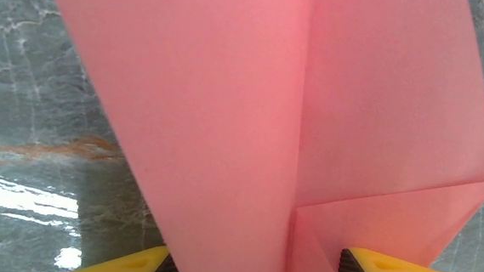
Query: how far do the fingers have to go forward to get to the paper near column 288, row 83
1: 1 centimetre
2: 2 centimetres
Result: 2
Query: Lining up with the paper — what's the left/right and up/down move for the gripper?
1: right 1 centimetre and down 4 centimetres
2: right 1 centimetre and up 4 centimetres
Result: 2
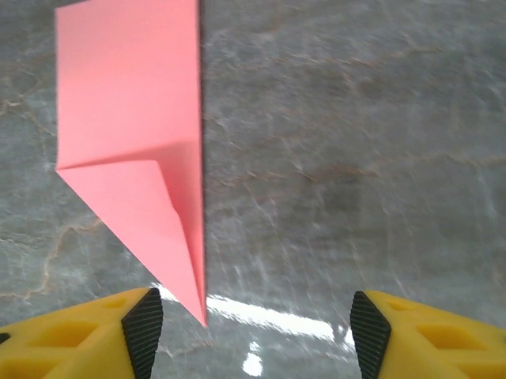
Query: how far do the fingers have to go forward to get to the paper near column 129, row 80
1: 24 centimetres
2: 12 centimetres
3: 46 centimetres
Result: 2
Query: Lining up with the paper — what's the left/right and up/down move for the gripper?
1: left 8 centimetres and down 5 centimetres
2: left 8 centimetres and up 5 centimetres
3: right 8 centimetres and down 5 centimetres
4: right 8 centimetres and up 5 centimetres
Result: 2
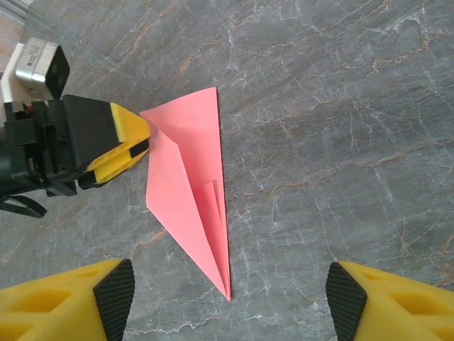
Query: how far do the fingers have to go forward to get to the paper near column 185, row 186
1: 27 centimetres
2: 16 centimetres
Result: 2
